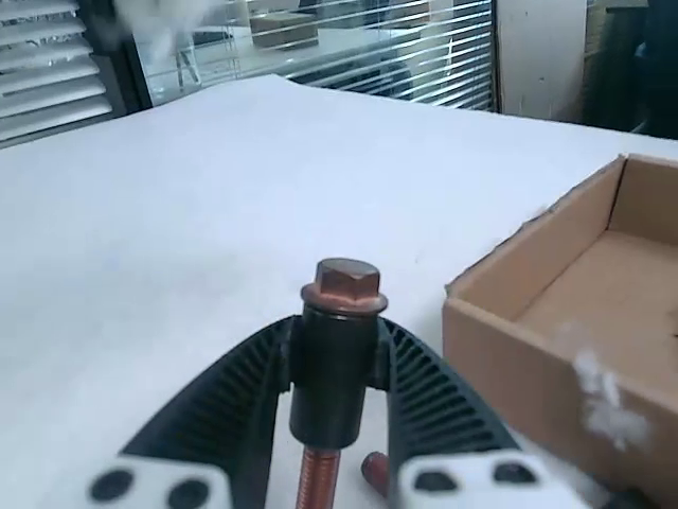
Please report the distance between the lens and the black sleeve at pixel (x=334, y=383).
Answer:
About 11.5cm
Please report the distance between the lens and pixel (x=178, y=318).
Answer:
About 24.0cm
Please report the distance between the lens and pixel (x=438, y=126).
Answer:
About 45.2cm
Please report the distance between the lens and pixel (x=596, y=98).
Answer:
About 147.4cm
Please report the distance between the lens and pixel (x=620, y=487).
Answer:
About 14.3cm
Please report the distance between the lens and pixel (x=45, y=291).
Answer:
About 27.5cm
